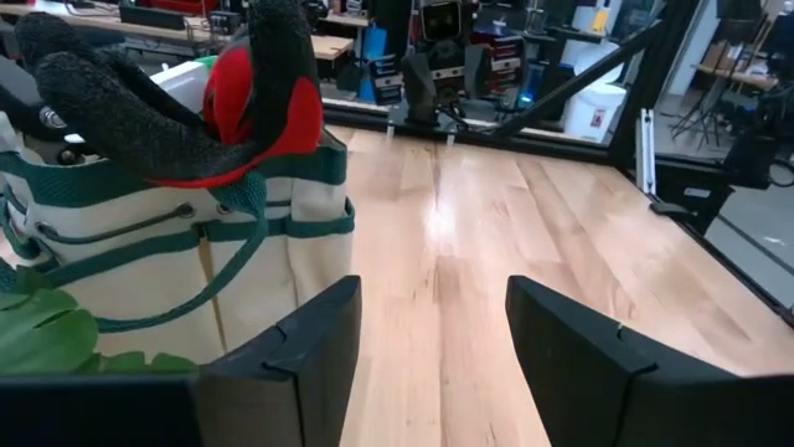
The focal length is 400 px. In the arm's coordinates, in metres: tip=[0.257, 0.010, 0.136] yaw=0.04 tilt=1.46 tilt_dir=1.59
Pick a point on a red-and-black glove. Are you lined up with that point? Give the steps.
Red-and-black glove: pixel (242, 106)
Going straight down, the gripper lands: below the image
Error right in the image ≈ -0.090 m
Error up in the image ≈ 0.109 m
Image right, in the arm's axes = (cos(yaw), sin(yaw)) = (cos(0.04), sin(0.04)) = (0.999, 0.040)
Image up, in the arm's axes = (-sin(yaw), cos(yaw)) = (-0.040, 0.999)
Move = error right · image right + error up · image up = -0.090 · (0.999, 0.040) + 0.109 · (-0.040, 0.999) = (-0.094, 0.105) m
New position = tip + move = (0.257, 0.010) + (-0.094, 0.105) = (0.163, 0.115) m
Distance to move = √((-0.094)² + 0.105²) = 0.141 m
Lined up (within 0.02 m)? 0.141 ≥ 0.02, so no
